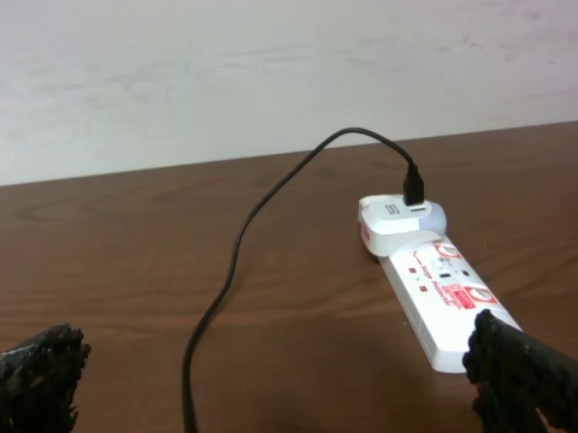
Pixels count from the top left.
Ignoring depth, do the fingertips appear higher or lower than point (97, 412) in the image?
higher
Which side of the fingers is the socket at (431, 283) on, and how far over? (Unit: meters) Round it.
right: 0.13 meters
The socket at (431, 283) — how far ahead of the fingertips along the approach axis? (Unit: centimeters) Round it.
19 centimeters
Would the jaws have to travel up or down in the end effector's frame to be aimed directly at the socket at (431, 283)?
down
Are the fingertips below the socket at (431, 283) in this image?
yes
